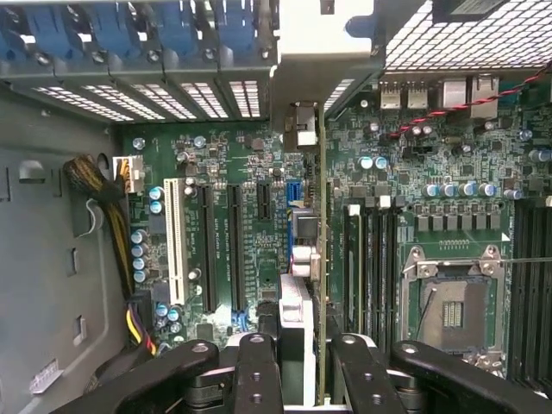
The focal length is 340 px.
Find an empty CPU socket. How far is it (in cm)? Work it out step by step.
Location: (453, 306)
Opposite edges: (407, 300), (501, 300)
Apparent size = 501 − 407 = 94 px
True size ≈ 7.0 cm
Depth = focal length × true size / apparent size = 340 × 7.0 / 94 = 25.3 cm
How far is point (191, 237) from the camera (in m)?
0.24
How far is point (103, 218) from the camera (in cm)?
21.5
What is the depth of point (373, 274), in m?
0.24
